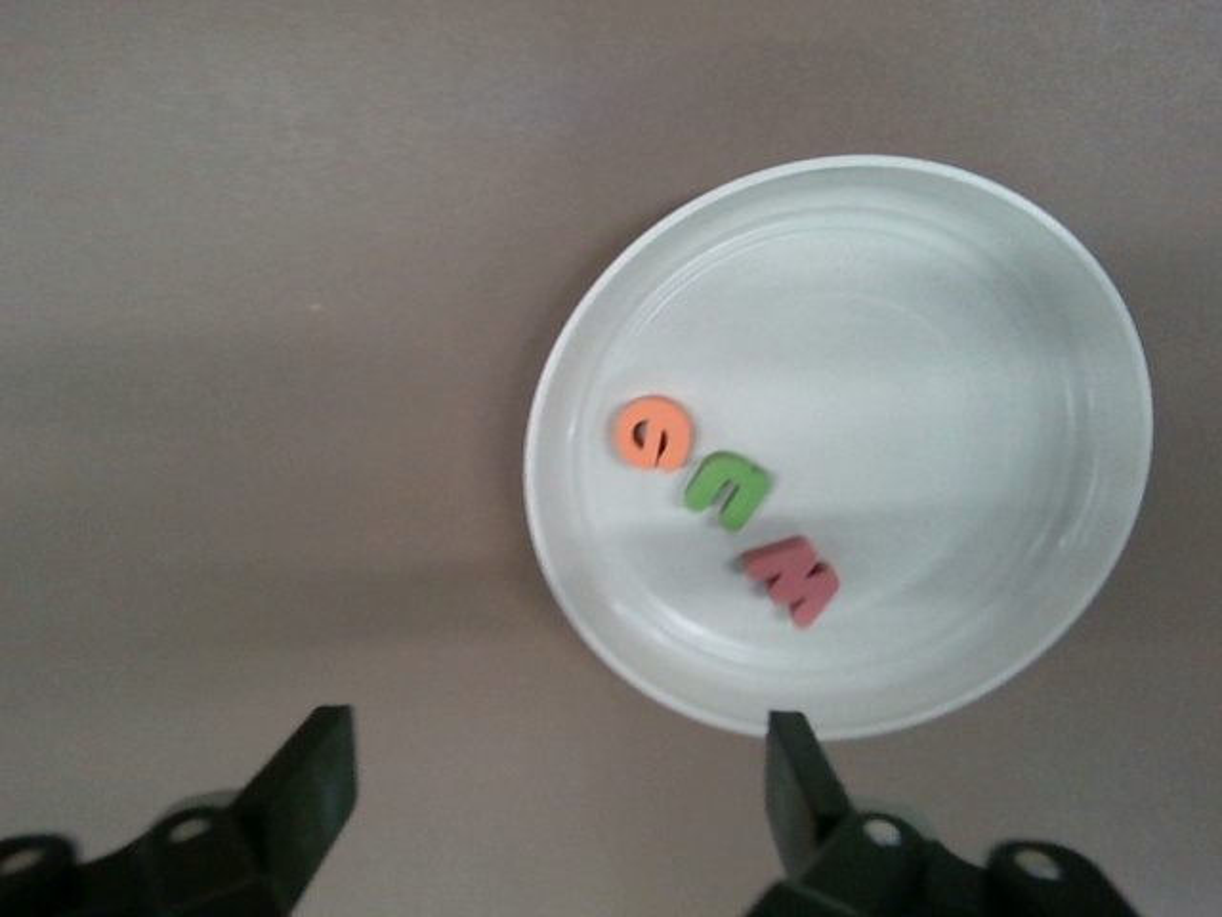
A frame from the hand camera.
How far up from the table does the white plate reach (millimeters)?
Its top is 23 mm up.
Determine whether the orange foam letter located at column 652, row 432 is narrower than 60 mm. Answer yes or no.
Yes
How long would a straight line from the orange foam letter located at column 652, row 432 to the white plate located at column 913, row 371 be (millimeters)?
Looks like 89 mm.
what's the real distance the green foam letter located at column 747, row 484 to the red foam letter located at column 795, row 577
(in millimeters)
My estimate is 40 mm.
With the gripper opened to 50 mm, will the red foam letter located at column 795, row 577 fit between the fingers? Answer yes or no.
Yes
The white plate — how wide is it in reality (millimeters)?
Roughly 196 mm.
